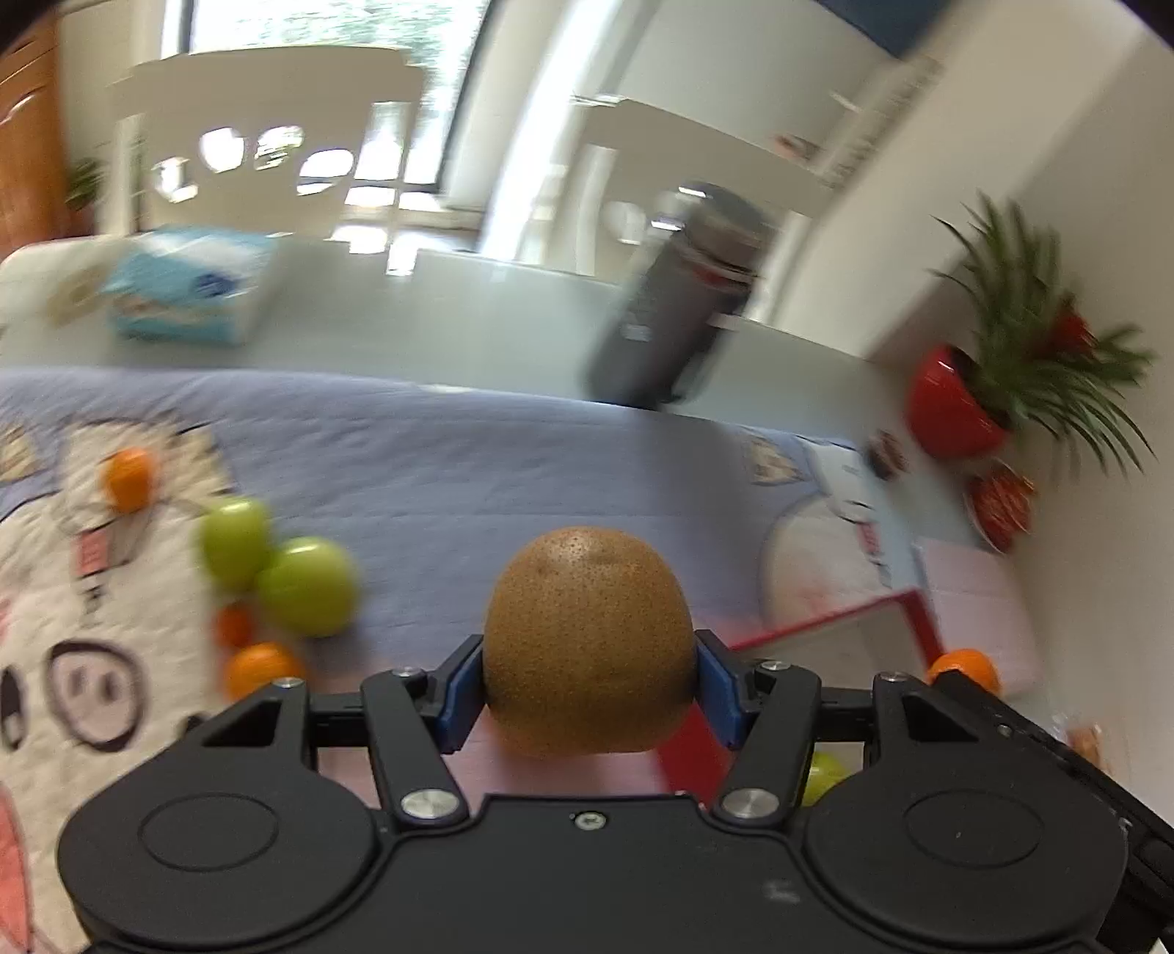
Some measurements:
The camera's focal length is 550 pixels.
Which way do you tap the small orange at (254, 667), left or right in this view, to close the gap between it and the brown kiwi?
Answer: Right
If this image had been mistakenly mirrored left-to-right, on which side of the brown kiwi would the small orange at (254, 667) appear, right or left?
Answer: Right
